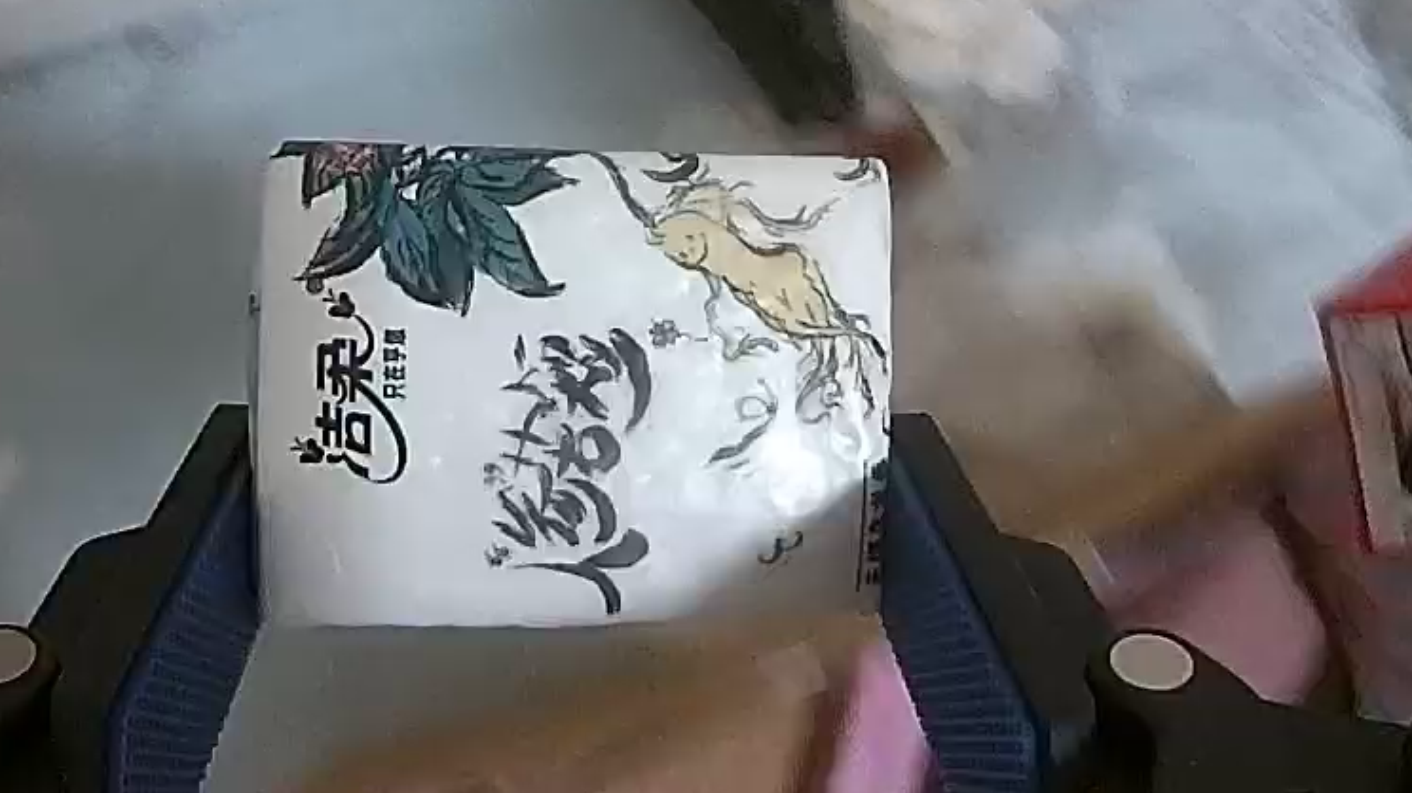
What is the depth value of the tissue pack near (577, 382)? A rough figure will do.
The depth is 0.11 m.

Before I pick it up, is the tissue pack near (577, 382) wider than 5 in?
No.

